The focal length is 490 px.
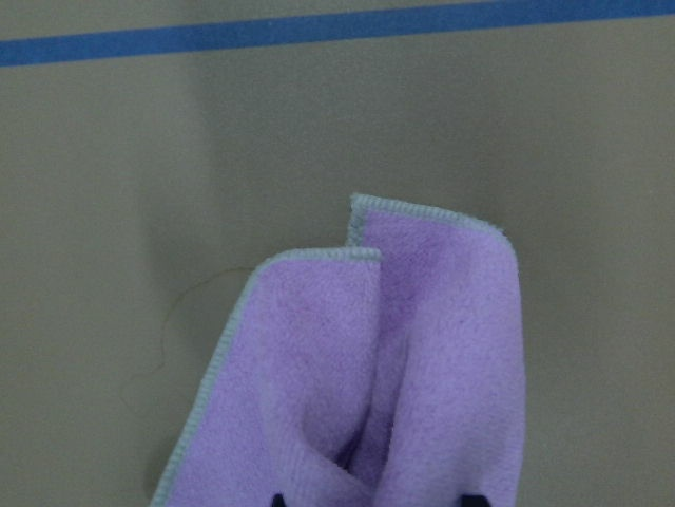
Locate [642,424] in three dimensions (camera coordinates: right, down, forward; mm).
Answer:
(127, 72, 203)

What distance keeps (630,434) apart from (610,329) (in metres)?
0.047

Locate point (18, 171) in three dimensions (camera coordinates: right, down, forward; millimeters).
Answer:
(-130, -33, 198)

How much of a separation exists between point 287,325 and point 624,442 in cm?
15.2

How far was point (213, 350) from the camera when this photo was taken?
203mm

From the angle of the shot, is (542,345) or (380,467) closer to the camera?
(380,467)

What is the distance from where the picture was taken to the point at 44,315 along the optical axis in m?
0.204

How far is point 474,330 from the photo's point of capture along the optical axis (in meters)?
0.160

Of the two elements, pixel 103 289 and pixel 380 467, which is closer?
pixel 380 467

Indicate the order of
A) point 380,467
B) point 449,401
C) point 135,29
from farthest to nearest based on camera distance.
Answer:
point 135,29
point 380,467
point 449,401

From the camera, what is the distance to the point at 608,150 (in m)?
0.192

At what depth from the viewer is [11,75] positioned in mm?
194

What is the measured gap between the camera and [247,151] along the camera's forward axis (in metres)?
0.195

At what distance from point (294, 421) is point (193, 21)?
154 mm

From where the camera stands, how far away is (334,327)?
17.3cm

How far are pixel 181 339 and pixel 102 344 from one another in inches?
1.33

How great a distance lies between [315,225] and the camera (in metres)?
0.197

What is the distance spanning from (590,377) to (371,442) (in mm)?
99

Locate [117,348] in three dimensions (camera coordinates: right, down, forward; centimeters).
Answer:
(-9.3, 4.0, 20.5)

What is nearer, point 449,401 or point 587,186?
point 449,401

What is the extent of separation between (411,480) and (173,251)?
126mm

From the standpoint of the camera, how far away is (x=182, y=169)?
0.196 m

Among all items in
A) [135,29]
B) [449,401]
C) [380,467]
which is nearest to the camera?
[449,401]
